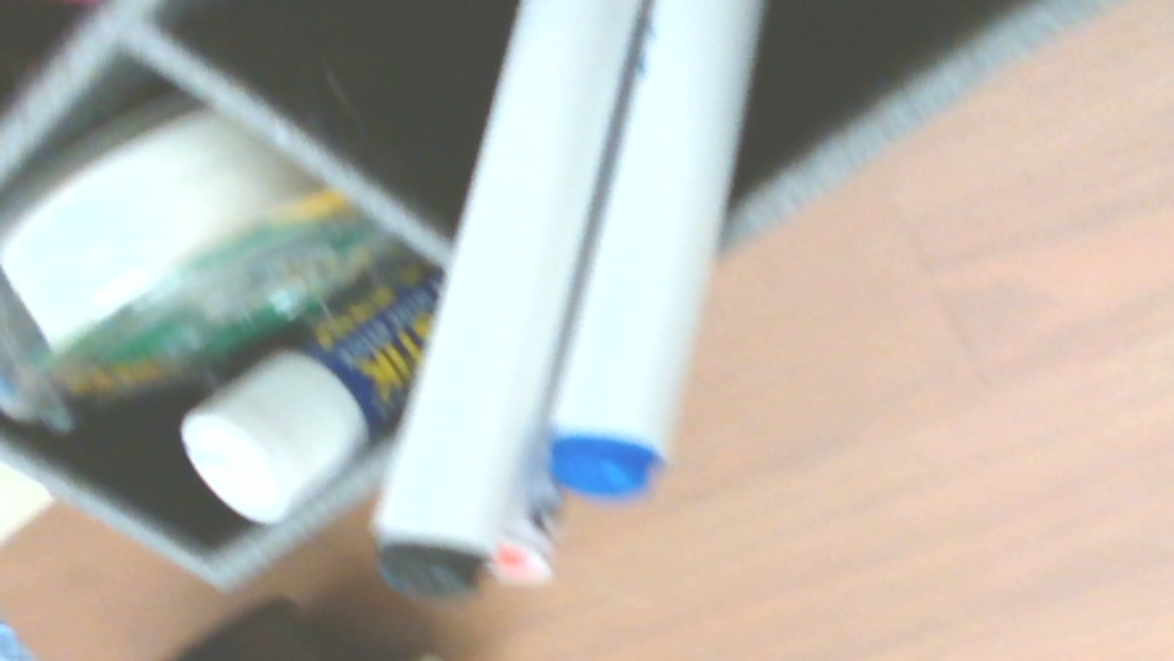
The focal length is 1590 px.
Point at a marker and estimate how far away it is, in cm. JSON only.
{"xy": [680, 140], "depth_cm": 20.1}
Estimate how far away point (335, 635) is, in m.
0.370
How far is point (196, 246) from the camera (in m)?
0.228
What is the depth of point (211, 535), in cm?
28.4
